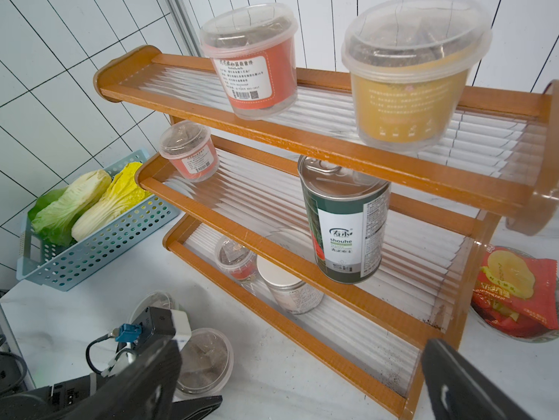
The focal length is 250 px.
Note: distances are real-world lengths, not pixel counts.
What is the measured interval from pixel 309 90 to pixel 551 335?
0.381 meters

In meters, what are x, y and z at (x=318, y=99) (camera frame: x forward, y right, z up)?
(0.234, 0.038, 0.097)

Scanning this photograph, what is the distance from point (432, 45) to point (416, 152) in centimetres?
6.2

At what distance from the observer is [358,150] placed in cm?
17.5

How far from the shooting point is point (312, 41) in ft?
1.755

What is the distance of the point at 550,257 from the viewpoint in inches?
14.17

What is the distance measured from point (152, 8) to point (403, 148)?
79.4cm

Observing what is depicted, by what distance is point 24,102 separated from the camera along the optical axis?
569 millimetres

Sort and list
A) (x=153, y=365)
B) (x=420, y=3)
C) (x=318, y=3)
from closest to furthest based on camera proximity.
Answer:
(x=153, y=365) → (x=420, y=3) → (x=318, y=3)

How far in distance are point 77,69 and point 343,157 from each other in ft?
2.346

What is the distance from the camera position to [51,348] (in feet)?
1.624

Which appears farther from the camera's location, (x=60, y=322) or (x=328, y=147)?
(x=60, y=322)

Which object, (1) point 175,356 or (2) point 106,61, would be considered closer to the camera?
(1) point 175,356

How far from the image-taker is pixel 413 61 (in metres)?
0.122

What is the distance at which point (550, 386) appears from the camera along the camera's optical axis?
0.923 ft

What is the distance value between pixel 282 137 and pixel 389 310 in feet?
0.591

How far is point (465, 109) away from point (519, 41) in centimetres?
29.8

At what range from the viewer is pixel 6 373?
0.469 m

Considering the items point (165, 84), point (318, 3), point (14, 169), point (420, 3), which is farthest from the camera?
point (14, 169)

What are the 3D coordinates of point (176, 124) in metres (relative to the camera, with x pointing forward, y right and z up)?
(0.428, -0.165, 0.130)

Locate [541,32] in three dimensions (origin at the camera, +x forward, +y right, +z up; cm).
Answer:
(31.2, 35.7, 22.5)

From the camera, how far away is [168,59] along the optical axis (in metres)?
0.383

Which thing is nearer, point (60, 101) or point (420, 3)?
point (420, 3)
